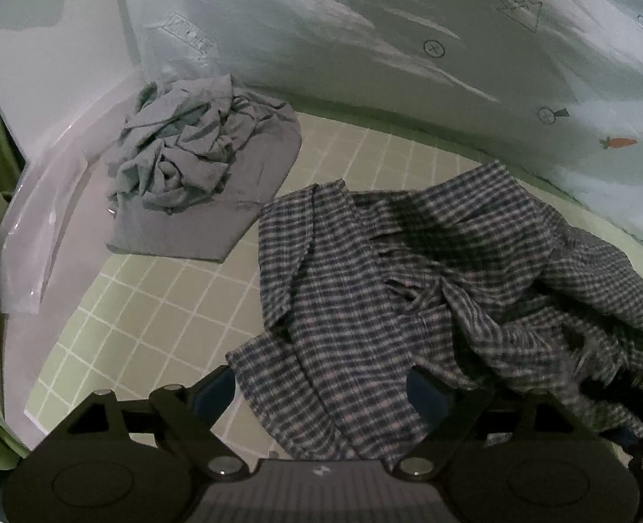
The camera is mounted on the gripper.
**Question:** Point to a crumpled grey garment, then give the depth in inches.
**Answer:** (191, 152), 14.2 inches

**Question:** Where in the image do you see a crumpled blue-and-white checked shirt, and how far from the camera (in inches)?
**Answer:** (408, 283), 11.6 inches

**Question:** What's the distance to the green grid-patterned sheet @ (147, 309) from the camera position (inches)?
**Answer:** 11.3

